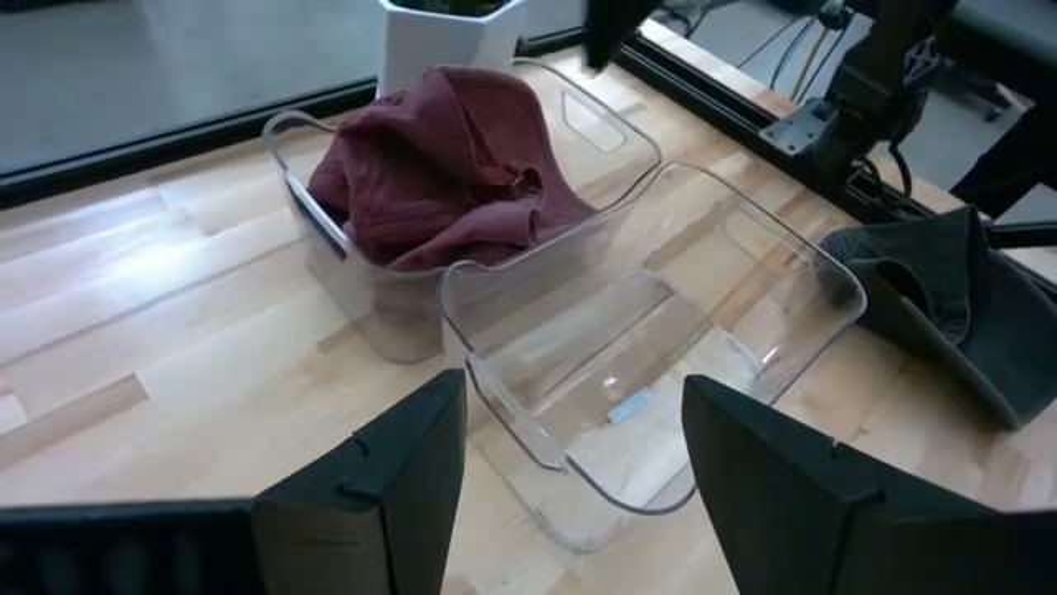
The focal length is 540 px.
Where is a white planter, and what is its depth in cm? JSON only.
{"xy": [426, 38], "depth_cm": 42.5}
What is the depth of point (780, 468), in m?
0.07
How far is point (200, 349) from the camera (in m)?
0.35
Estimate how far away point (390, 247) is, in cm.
35.4
